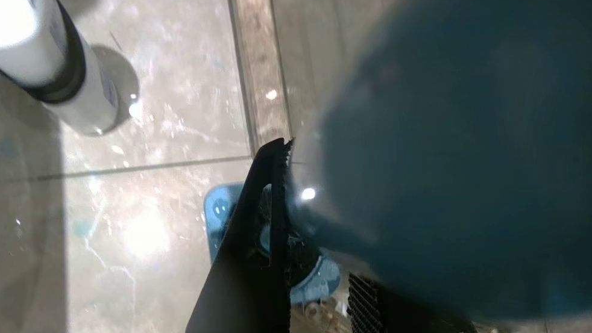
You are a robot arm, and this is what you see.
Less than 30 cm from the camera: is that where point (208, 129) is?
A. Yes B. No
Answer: B
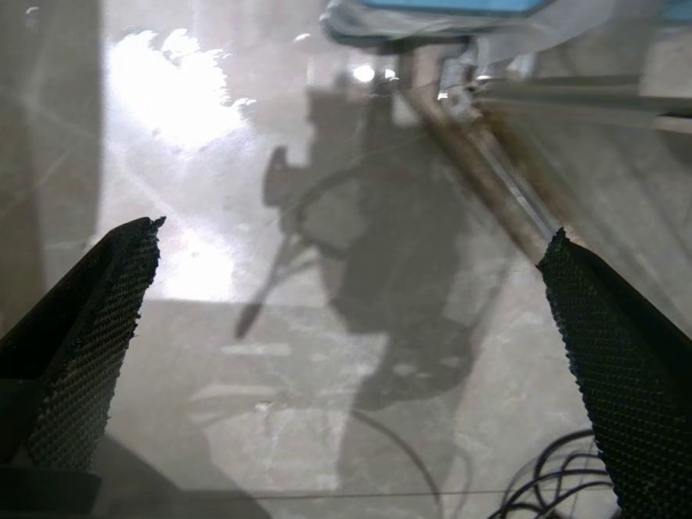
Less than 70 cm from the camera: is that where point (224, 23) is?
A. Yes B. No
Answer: A
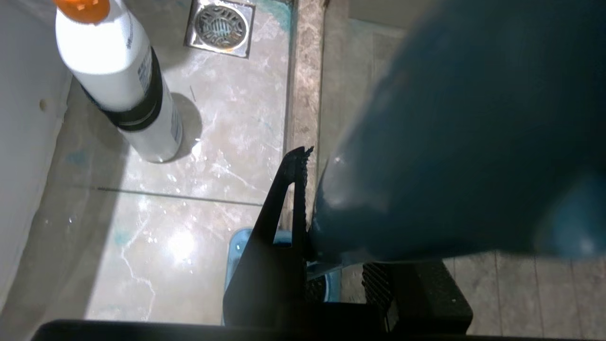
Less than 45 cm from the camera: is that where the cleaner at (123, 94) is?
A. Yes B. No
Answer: A
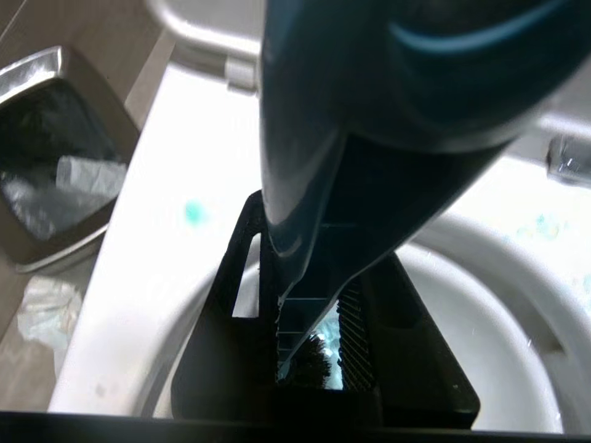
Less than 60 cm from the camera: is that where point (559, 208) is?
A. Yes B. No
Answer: A
